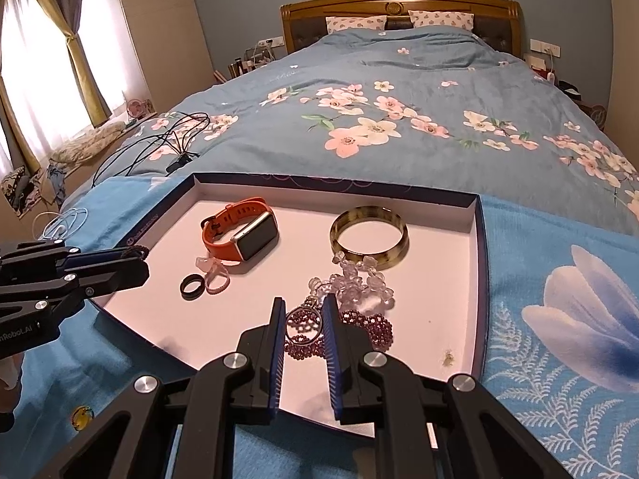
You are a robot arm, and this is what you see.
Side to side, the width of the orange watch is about 62 millimetres.
